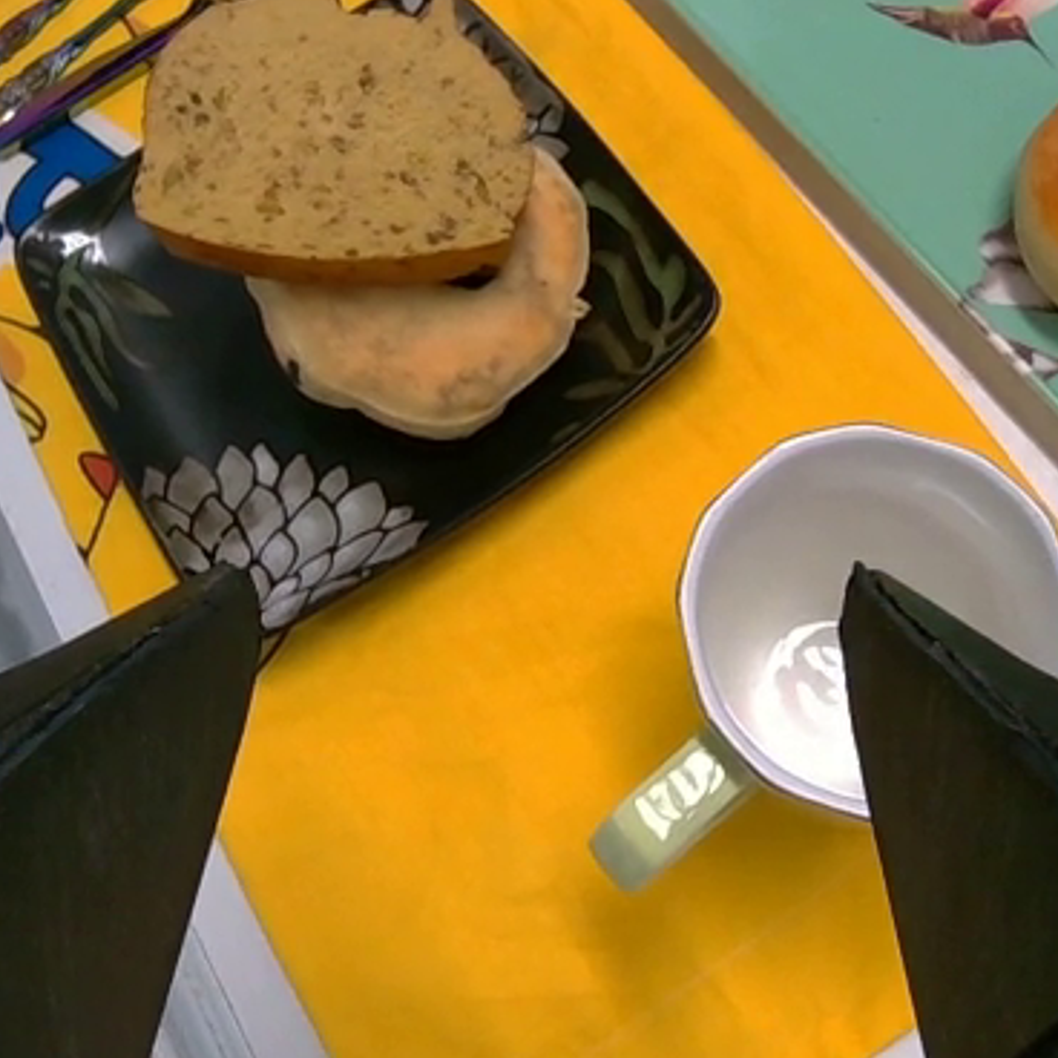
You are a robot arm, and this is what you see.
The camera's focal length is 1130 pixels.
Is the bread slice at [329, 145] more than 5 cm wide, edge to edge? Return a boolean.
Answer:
True
